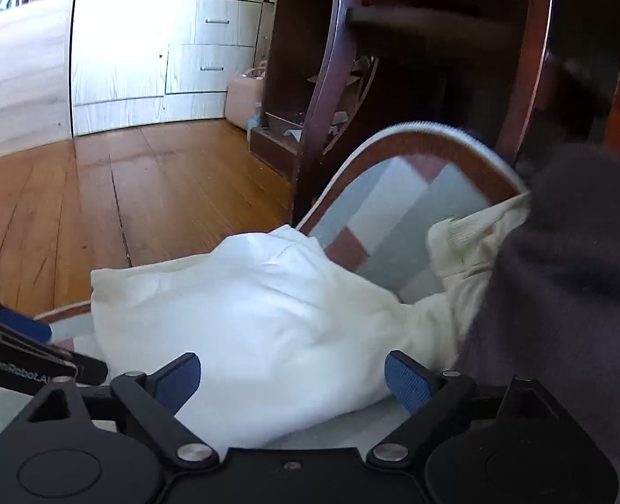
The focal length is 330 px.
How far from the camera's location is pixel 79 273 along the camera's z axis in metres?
0.378

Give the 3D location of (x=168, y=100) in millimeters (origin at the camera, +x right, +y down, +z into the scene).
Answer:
(-527, -591, 1093)

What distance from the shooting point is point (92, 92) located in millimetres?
917

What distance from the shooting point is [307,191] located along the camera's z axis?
0.621 m

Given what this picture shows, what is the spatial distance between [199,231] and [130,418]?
17.71 inches

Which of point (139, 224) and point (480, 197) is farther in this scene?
point (139, 224)

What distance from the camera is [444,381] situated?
3.42 inches

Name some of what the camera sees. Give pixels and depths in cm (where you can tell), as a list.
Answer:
- rug (391,195)
- wood floor (75,195): 52.8 cm
- white garment (253,320)
- cream garment (471,249)

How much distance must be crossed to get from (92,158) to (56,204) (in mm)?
217

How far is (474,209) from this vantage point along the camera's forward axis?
28.6cm

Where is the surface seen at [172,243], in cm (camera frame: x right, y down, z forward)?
(-20.0, -1.4, 45.5)

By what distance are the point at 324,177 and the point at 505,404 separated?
1.946 feet

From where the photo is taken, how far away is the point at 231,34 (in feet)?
3.666

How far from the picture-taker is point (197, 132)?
853mm

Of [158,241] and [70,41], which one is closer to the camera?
[158,241]

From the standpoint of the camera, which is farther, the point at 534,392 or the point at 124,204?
the point at 124,204

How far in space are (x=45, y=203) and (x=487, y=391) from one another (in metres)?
0.723

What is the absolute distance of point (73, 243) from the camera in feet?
1.393
